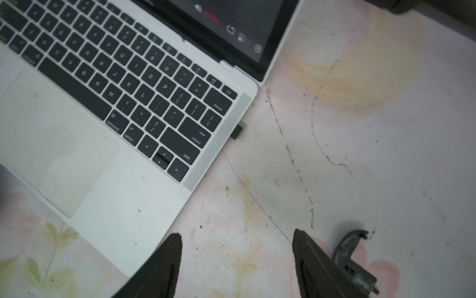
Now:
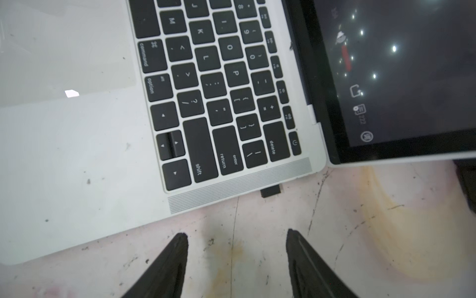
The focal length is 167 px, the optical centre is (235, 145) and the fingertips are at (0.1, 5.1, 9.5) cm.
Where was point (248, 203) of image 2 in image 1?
[232, 150]
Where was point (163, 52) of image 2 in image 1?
[120, 114]
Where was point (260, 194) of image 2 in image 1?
[233, 139]
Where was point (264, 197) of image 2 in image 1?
[235, 138]
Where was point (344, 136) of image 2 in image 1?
[250, 60]
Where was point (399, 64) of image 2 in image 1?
out of view
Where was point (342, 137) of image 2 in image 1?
[250, 61]
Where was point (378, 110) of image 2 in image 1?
[249, 28]
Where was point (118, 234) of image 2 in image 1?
[173, 225]
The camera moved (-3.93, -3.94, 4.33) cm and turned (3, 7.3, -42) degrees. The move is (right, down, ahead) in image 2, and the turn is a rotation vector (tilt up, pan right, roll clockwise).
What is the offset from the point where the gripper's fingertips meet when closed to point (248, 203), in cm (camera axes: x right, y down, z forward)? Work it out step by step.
Same point in image 1: (232, 150)
Lens distortion: small
Without the rotation = (232, 150) rotated by (-3, -7.3, 42) degrees = (207, 147)
Shift in y = 147 - 203 = -56 px
Pixels from centre = 147 - 145 = 2 px
Depth = (focal length * move down - pixels from centre * move ahead) / shift = (167 * (-3.94) - 2 * 4.33) / (-56) = (-657.98 - 8.66) / (-56) = -666.64 / (-56) = 11.9 cm
Right of the camera ~ 0.9 cm
Down from the camera ~ 3.8 cm
Offset = (right, down, depth) - fingertips = (0.9, 3.8, 11.9) - (0.1, 5.1, 9.5) = (0.8, -1.3, 2.4) cm
Between the fingers? no
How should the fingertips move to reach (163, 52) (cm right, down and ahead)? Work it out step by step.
Same point in image 1: (120, 114)
Lens distortion: small, but non-square pixels can throw off triangulation
Estimated depth ~ 11.7 cm
Right of the camera ~ -5.1 cm
Down from the camera ~ -6.1 cm
Offset = (right, down, depth) - fingertips = (-5.1, -6.1, 11.7) - (0.1, 5.1, 9.5) = (-5.2, -11.2, 2.2) cm
Between the fingers? no
